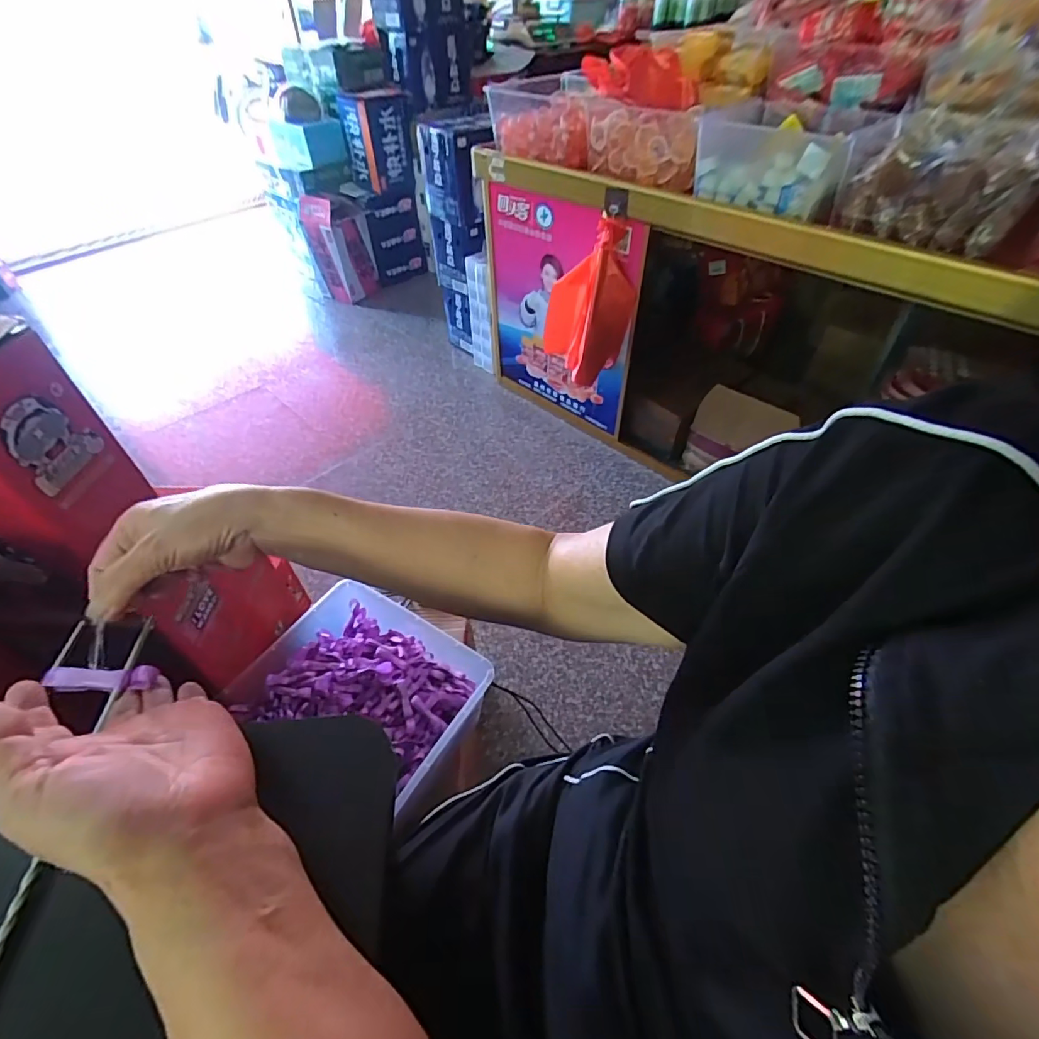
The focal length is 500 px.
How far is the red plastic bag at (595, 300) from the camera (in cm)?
134.6
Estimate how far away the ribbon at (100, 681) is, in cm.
31.6
